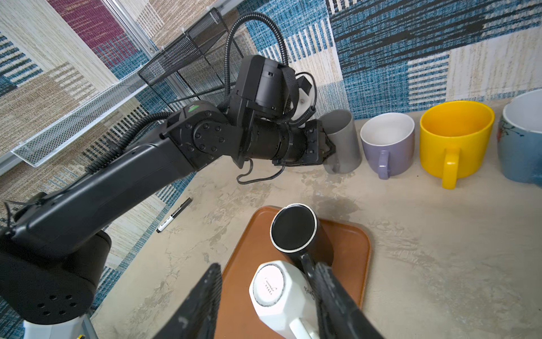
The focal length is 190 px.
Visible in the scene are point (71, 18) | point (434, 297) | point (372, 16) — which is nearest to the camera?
point (434, 297)

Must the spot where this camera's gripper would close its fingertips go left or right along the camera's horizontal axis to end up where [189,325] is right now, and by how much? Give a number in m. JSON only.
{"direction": "left", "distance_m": 0.023}

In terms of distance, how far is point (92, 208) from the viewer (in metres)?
0.191

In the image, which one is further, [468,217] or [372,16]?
[372,16]

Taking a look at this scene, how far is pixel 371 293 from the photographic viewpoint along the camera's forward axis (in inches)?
11.02

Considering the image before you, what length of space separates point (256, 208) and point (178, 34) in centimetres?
58.9

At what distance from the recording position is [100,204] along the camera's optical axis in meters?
0.193

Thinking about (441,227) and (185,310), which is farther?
(441,227)

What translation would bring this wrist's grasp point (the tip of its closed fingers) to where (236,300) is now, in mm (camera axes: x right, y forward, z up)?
(-61, 276, -192)

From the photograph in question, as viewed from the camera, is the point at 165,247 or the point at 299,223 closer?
the point at 299,223

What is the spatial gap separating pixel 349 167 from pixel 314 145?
0.166m

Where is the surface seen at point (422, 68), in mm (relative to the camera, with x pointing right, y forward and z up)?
(344, 423, 206)

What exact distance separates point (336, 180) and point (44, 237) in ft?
1.491

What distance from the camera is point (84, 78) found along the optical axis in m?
0.597

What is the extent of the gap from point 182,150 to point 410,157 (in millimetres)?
390

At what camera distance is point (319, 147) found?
0.303m

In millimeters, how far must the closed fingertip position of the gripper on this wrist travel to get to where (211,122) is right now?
167

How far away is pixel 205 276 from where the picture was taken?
0.270 ft

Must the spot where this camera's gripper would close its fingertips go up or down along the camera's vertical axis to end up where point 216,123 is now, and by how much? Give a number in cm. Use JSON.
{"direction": "up", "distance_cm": 9.7}

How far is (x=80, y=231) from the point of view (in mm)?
192

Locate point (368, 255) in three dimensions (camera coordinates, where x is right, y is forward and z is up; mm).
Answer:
(162, 308, -134)

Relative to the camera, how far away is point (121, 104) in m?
0.614

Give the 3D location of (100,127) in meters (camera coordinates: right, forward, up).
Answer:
(-0.552, 0.627, 0.121)

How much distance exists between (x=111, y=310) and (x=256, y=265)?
45.8 centimetres

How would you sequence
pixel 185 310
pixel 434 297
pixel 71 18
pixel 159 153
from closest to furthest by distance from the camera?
1. pixel 185 310
2. pixel 159 153
3. pixel 434 297
4. pixel 71 18

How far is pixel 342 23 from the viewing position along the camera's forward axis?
0.431 m

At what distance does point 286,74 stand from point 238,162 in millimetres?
123
